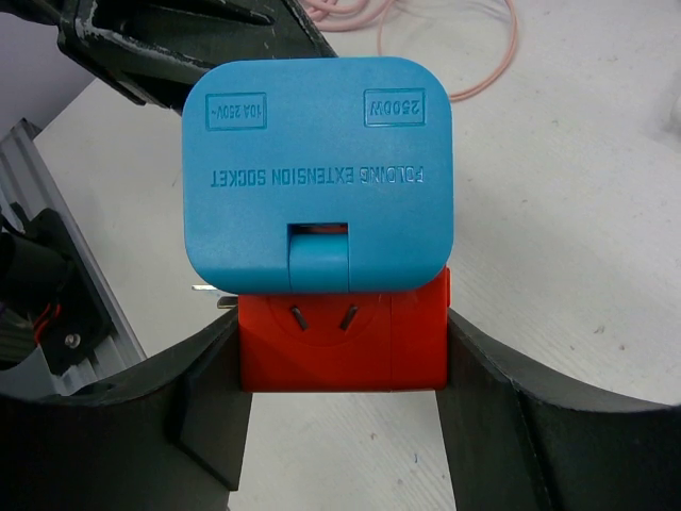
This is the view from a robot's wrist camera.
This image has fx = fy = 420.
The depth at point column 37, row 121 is 58.4 cm.
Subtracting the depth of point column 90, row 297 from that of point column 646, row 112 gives -10.6 cm.
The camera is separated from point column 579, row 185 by 29.4 cm.
